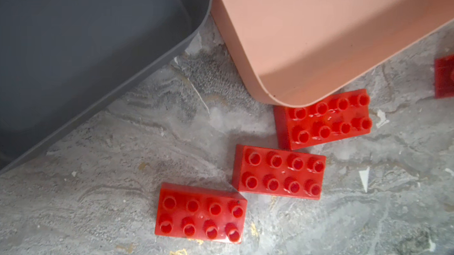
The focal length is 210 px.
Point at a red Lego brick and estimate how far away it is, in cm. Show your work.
Position in the image: (199, 213)
Edges: (157, 208), (244, 219)
Size in pixels = √((244 - 157)² + (219 - 208)²) = 88 px
Actual size ≈ 6.3 cm
Depth = focal length × actual size / size in pixels = 210 × 6.3 / 88 = 15.0 cm
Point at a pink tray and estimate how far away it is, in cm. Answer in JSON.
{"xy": [314, 17], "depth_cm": 16.4}
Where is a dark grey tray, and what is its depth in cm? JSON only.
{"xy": [31, 37], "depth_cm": 14.7}
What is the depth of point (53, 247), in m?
0.161
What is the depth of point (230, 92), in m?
0.165
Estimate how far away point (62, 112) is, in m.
0.153
